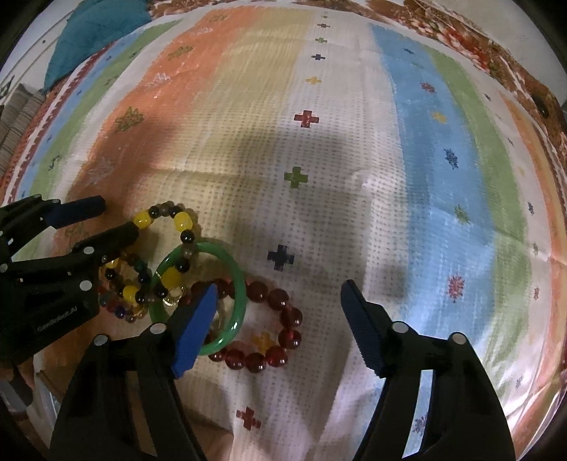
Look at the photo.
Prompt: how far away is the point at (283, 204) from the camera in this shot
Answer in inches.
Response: 5.6in.

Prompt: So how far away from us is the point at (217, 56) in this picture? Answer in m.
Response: 0.195m.

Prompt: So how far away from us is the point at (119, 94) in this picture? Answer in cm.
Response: 18.6cm.

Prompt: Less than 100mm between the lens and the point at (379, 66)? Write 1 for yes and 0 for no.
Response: 0

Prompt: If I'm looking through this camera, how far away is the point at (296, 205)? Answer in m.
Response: 0.142m.

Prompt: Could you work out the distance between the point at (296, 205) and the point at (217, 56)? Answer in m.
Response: 0.223m.

